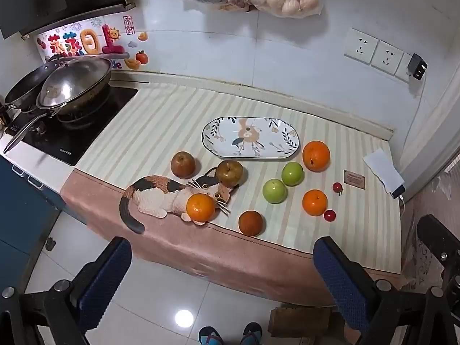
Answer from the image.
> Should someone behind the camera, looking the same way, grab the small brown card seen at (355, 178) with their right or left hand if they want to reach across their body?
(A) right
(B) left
B
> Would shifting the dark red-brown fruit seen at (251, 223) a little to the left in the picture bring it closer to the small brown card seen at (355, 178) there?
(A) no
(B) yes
A
